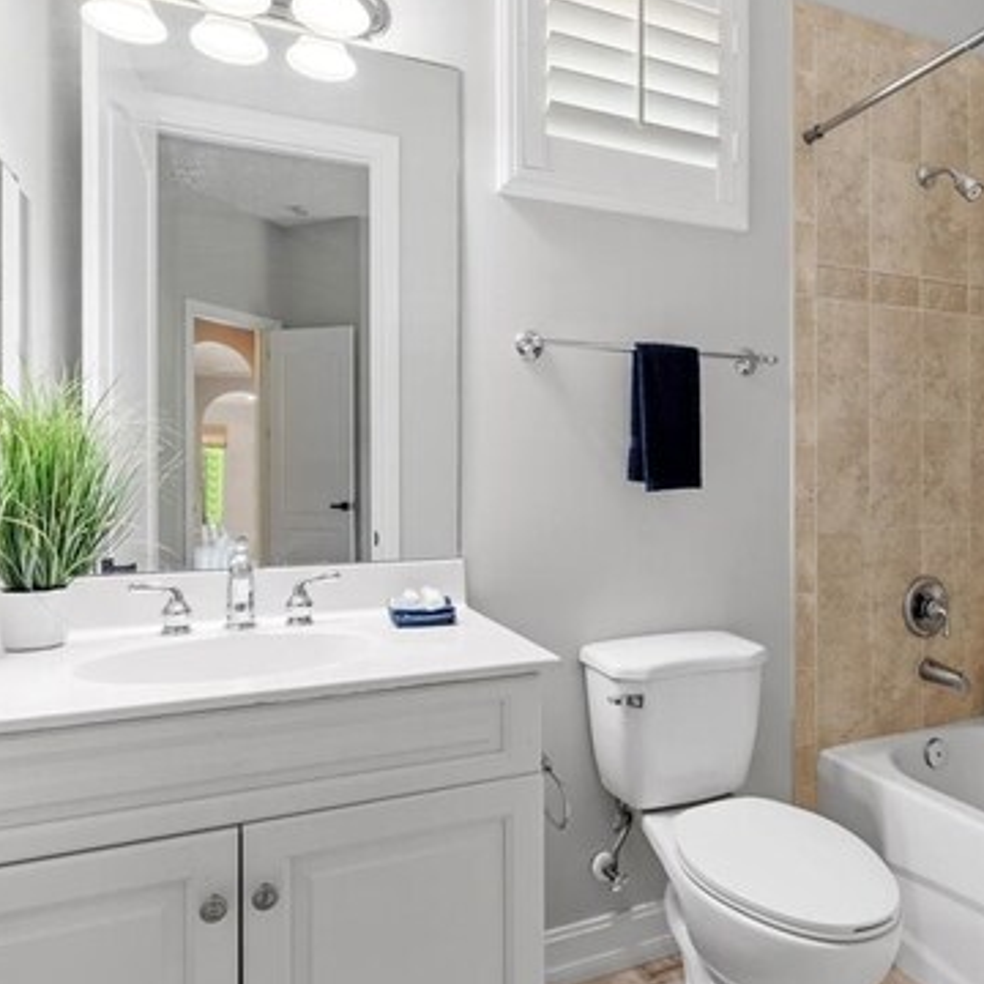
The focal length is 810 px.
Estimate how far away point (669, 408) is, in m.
1.773
